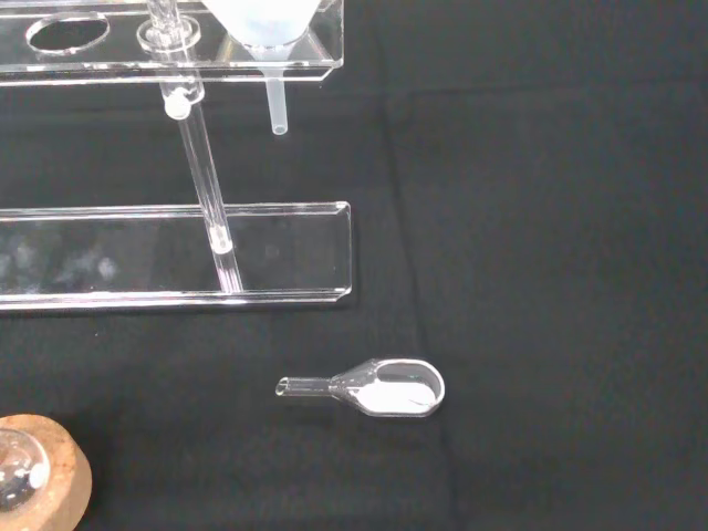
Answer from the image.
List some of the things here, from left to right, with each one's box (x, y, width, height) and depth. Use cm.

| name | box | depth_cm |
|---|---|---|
| clear acrylic rack | [0, 0, 352, 311] | 52.1 |
| glass tube | [148, 0, 95, 294] | 37.5 |
| glass weighing funnel | [275, 358, 170, 59] | 42.7 |

